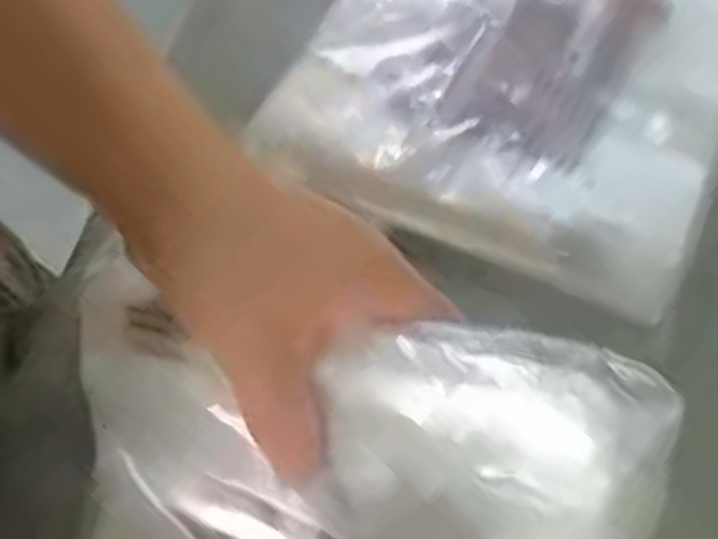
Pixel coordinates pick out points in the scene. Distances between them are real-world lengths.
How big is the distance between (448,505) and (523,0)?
0.792 feet

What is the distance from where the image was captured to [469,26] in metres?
0.42

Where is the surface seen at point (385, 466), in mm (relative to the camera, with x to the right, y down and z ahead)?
(9, 61, 303)

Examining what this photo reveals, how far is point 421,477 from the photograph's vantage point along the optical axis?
29.3 cm

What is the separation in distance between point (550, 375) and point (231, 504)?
0.13 metres

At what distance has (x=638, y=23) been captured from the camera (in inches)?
16.53

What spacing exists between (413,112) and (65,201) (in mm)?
268

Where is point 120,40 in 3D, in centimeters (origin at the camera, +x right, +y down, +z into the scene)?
(-7.0, -6.9, 29.2)

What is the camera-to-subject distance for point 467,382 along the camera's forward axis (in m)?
0.28

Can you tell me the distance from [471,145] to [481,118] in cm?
1.3

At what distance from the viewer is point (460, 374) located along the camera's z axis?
0.916ft

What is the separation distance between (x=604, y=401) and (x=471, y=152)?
6.23 inches

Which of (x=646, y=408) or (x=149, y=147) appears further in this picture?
(x=149, y=147)

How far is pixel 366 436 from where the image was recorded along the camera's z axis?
0.978ft

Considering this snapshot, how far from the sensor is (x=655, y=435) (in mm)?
261

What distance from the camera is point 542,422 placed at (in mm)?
270

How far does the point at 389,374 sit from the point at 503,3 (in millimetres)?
214

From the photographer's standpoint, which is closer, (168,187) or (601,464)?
(601,464)

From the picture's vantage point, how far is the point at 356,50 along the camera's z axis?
1.378 ft

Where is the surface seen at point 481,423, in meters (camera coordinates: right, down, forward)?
(0.036, 0.045, 0.278)
